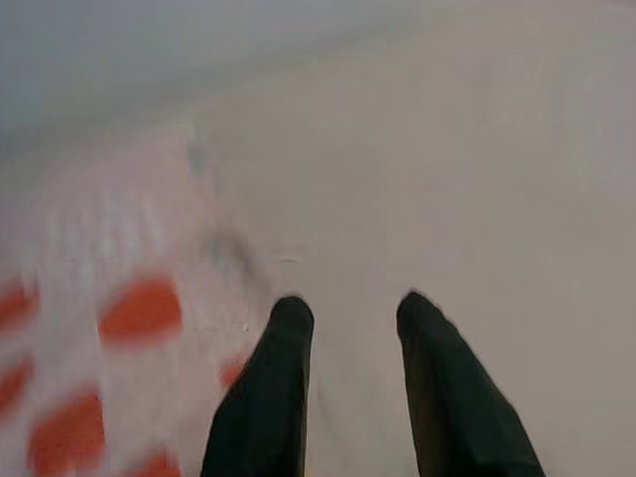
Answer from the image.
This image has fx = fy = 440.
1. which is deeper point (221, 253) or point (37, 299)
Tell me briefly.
Looks like point (221, 253).
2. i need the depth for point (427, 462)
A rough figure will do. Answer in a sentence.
It's about 3 in away.
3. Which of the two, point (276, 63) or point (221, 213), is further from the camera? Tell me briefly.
Point (276, 63).
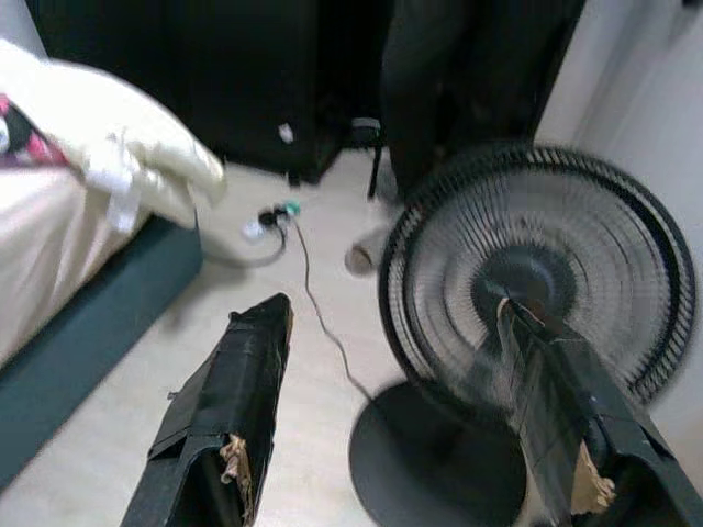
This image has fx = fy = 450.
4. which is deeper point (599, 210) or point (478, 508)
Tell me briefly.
Looks like point (478, 508).
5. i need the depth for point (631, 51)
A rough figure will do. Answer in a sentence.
It's about 41 in away.
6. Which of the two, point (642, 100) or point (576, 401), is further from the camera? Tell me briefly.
Point (642, 100).
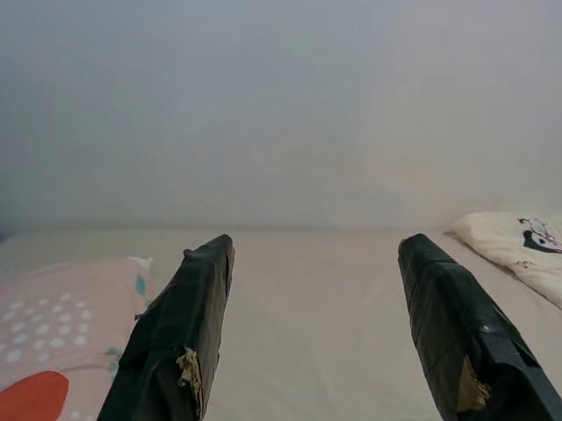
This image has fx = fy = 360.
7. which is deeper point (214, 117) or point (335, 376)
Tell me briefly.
Looks like point (214, 117).
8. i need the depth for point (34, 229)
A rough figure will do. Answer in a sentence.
It's about 34 in away.
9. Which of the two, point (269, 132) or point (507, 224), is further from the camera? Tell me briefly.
Point (507, 224).
